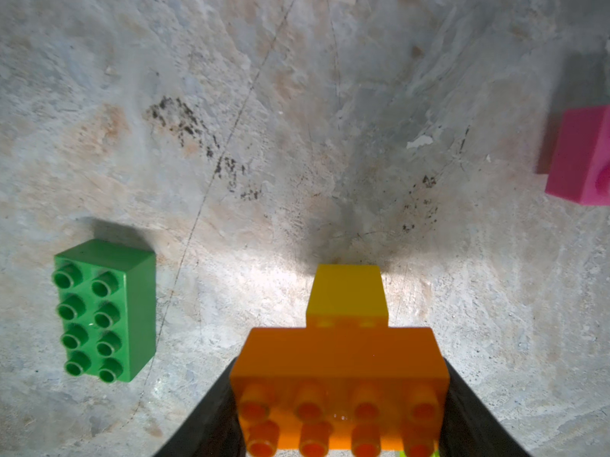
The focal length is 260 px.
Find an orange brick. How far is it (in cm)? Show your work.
Position in the image: (342, 357)
Opposite edges: (233, 392), (446, 392)
Apparent size = 446 - 233 = 213 px
Physical size: about 6.1 cm
Distance = focal length * physical size / apparent size = 260 * 6.1 / 213 = 7.4 cm
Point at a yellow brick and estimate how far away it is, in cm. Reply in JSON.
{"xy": [347, 292], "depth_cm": 10.9}
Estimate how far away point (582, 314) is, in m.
0.143
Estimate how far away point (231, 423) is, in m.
0.077
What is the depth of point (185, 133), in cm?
11.3
